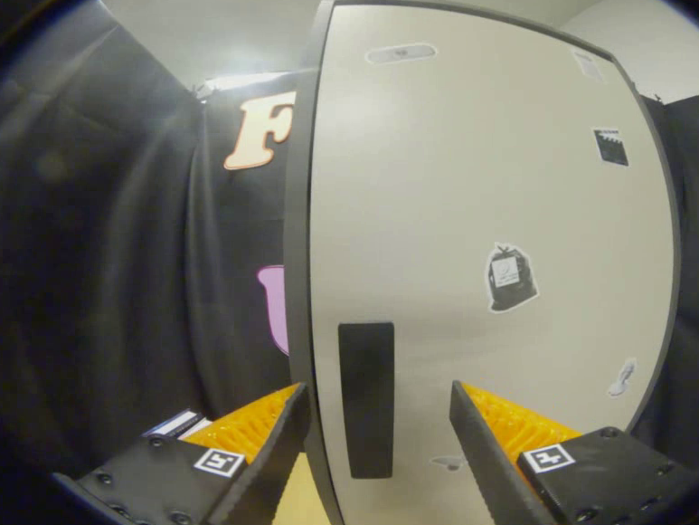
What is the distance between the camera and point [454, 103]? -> It's about 17.8 cm away.
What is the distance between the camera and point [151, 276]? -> It's about 66.6 cm away.
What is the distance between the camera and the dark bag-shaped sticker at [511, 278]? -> It's about 17.7 cm away.
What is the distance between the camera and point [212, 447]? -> It's about 7.6 cm away.
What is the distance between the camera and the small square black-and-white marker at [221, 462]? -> It's about 6.3 cm away.
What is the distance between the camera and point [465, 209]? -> It's about 17.9 cm away.
